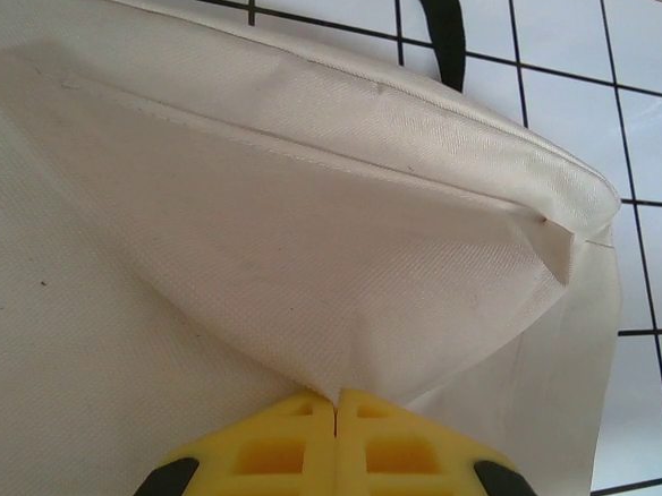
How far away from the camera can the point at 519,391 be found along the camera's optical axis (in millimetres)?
232

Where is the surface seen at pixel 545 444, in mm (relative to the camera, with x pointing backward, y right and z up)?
(-233, 112, -103)

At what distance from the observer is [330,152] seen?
21.4cm

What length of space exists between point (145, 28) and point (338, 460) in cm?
18.4

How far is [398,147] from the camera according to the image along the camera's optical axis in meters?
0.22

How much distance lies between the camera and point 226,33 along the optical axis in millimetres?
190

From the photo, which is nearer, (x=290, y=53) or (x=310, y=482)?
(x=310, y=482)

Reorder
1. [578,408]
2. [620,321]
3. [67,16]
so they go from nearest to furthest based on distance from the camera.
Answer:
[67,16] → [578,408] → [620,321]

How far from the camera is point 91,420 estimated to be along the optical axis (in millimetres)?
134

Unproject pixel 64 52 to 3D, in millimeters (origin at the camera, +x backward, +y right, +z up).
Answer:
(-174, -105, 77)

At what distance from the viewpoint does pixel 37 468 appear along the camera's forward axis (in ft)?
0.42

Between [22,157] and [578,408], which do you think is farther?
[578,408]

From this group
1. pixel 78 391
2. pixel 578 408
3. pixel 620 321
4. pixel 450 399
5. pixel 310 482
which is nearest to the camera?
pixel 310 482

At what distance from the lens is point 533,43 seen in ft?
1.13

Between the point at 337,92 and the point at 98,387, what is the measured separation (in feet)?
0.50

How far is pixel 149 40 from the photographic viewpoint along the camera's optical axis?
0.18 m

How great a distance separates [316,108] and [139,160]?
8.2cm

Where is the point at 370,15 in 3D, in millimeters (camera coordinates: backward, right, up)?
(-295, 26, 154)

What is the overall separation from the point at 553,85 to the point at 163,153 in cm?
30.2

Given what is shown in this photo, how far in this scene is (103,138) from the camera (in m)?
0.17

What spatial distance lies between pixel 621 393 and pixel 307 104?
28.9 centimetres
